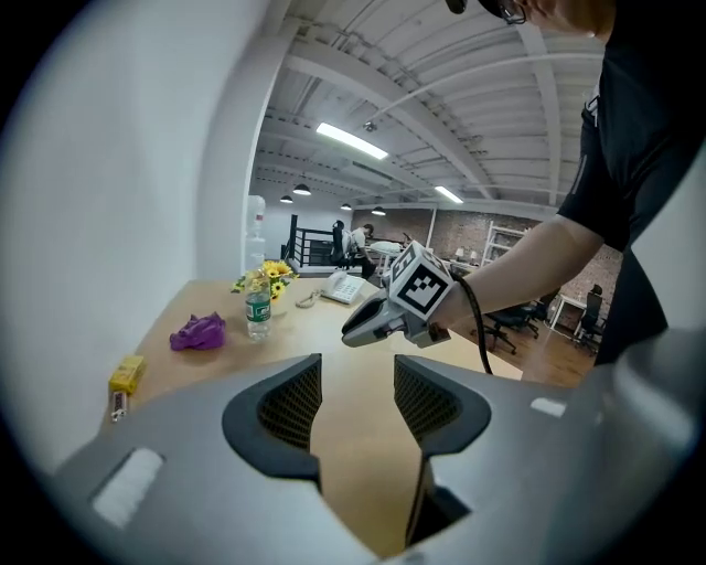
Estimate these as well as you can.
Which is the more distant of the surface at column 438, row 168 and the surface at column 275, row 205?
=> the surface at column 275, row 205
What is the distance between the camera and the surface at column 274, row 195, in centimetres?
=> Maybe 503 centimeters.
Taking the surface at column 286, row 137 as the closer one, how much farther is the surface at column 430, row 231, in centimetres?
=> My estimate is 255 centimeters.
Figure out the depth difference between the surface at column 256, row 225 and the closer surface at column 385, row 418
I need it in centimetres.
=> My estimate is 136 centimeters.
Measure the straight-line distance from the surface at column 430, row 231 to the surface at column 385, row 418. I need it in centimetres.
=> Just about 563 centimeters.
